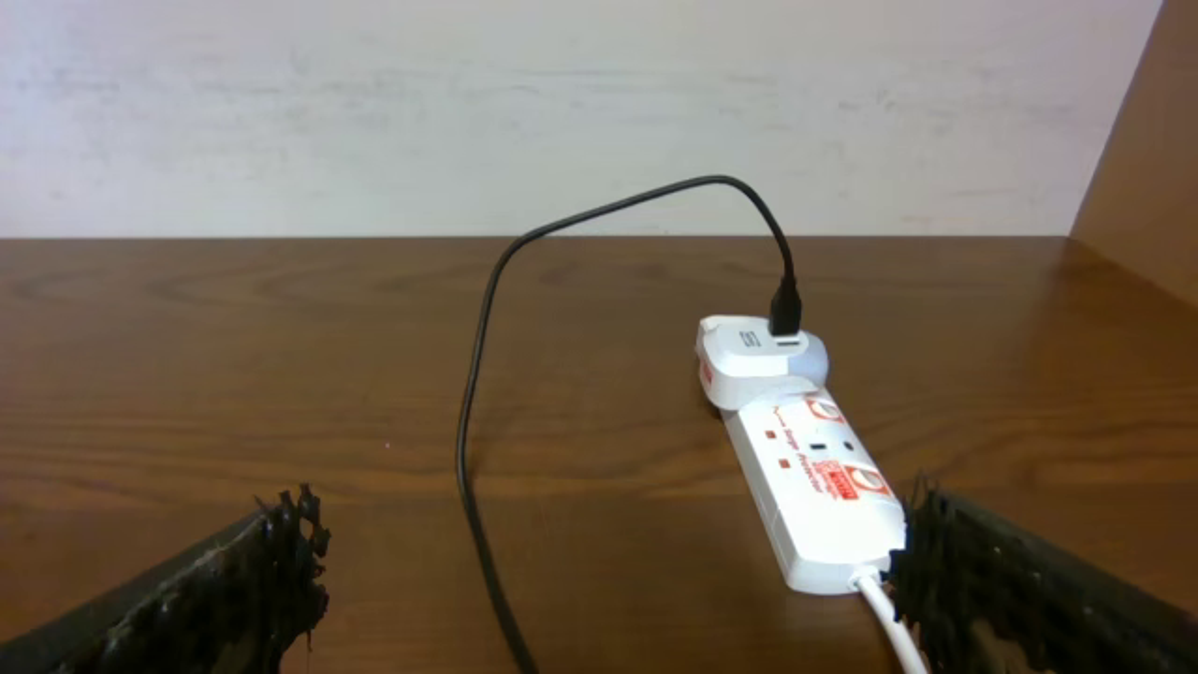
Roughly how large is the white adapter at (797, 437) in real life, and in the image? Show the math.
Real size: about 15.2 cm
Edge pixels: (747, 317), (857, 577)
Size in the image = sqrt((857 - 747)^2 + (577 - 317)^2) = 282 px
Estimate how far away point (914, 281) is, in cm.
54.7
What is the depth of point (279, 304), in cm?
49.1
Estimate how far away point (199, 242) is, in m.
0.594
